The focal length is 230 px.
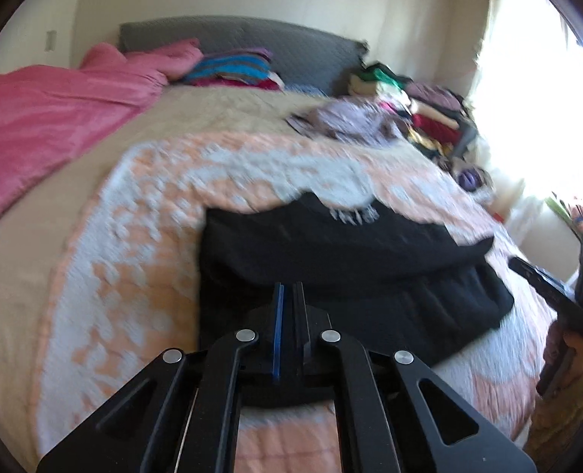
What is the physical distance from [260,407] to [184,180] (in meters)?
0.324

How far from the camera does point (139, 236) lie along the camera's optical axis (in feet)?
0.750

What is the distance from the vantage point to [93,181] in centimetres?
29.9

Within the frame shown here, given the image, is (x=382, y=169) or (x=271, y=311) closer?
(x=271, y=311)

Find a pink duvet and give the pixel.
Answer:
(51, 118)

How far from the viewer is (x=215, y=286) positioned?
18.0 cm

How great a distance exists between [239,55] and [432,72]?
6.927 feet

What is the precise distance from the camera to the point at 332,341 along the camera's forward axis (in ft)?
0.237

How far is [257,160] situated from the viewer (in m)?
0.432

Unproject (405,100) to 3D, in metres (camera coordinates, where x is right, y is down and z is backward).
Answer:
(0.869, -1.021, -1.395)

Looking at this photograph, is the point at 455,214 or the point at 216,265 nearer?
the point at 216,265

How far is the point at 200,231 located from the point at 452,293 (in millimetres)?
305

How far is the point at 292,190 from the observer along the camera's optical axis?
372mm

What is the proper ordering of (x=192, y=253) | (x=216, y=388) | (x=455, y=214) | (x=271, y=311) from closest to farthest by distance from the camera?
(x=216, y=388) < (x=271, y=311) < (x=192, y=253) < (x=455, y=214)

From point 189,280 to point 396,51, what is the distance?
269.3 cm

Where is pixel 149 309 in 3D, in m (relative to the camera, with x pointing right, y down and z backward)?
(-0.127, 0.067, -0.175)

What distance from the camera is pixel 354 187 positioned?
1.427 ft

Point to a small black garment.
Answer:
(344, 258)

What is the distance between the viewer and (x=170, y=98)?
2.806 feet
